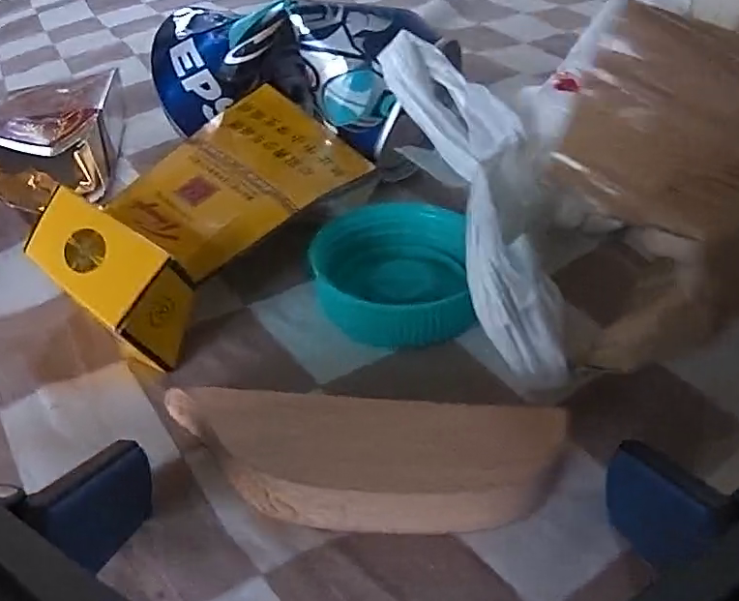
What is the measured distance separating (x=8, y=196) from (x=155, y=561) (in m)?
0.16

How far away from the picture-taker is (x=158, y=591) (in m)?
0.13

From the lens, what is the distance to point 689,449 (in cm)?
15.6

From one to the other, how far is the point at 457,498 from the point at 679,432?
0.06 metres

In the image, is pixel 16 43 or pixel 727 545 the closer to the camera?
pixel 727 545

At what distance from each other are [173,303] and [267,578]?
2.90 inches

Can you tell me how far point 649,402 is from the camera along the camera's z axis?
6.63 inches

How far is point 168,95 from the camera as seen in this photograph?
0.23m

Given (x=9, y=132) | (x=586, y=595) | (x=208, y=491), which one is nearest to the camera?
(x=586, y=595)

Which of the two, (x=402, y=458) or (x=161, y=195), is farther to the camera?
(x=161, y=195)

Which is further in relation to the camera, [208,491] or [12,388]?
[12,388]

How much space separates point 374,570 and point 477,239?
0.08 meters

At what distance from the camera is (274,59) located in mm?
221

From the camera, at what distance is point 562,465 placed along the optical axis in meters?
0.15

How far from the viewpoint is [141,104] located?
12.68 inches

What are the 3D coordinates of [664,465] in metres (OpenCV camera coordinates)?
(0.053, 0.030, 0.120)

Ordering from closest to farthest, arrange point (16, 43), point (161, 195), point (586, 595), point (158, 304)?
point (586, 595) < point (158, 304) < point (161, 195) < point (16, 43)

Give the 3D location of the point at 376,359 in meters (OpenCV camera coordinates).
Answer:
(0.002, 0.015, 0.185)

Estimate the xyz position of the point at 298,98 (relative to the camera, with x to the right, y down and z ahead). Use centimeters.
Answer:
(-2.3, -6.5, 22.6)

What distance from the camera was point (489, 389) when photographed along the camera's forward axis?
17.5 centimetres

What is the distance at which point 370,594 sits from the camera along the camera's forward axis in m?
0.13

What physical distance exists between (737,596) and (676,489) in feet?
0.13

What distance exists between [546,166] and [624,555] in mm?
95
